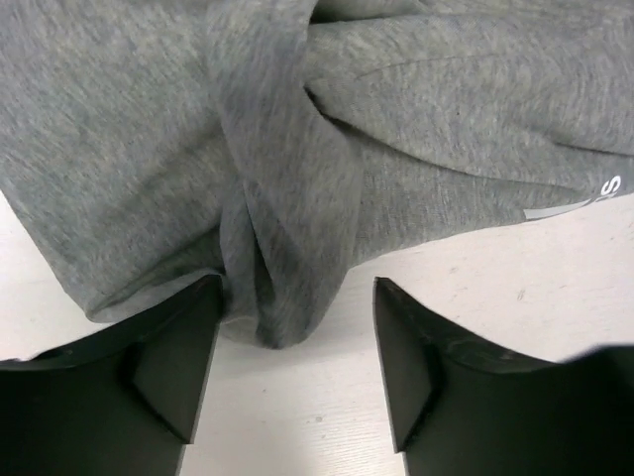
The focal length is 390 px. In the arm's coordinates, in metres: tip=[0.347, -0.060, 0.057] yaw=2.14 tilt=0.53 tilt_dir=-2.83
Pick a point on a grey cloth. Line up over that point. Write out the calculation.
Grey cloth: pixel (248, 141)
Going straight down, the gripper lands at: (295, 285)
Error right in the picture ~ -0.015 m
Error up in the picture ~ 0.055 m
Picture right, in the arm's axes = (cos(yaw), sin(yaw)) = (cos(2.14), sin(2.14)) = (-0.539, 0.842)
Picture up, in the arm's axes = (-sin(yaw), cos(yaw)) = (-0.842, -0.539)
Move = error right * picture right + error up * picture up = -0.015 * (-0.539, 0.842) + 0.055 * (-0.842, -0.539) = (-0.038, -0.042) m
New position = tip + move = (0.347, -0.060) + (-0.038, -0.042) = (0.309, -0.102) m
Distance to move = sqrt((-0.038)**2 + (-0.042)**2) = 0.057 m
Lined up already (within 0.02 m)? 0.057 >= 0.02, so no
